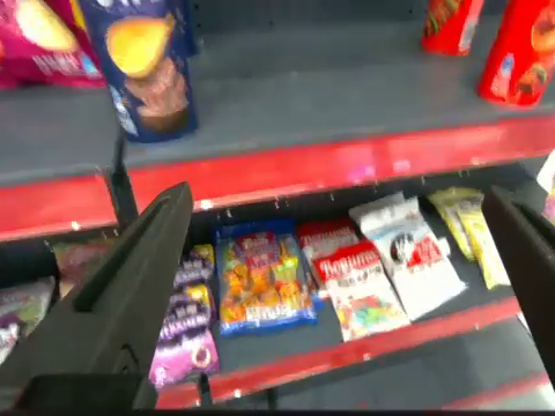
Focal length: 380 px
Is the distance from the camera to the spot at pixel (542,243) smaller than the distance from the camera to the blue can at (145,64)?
yep
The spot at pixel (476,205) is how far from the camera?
0.823 m
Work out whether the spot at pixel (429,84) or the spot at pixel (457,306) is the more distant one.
the spot at pixel (457,306)
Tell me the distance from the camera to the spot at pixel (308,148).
0.327 m
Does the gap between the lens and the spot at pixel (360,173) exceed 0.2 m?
yep
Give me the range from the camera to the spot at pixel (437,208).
0.838 m
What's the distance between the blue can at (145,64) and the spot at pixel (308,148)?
0.140 m
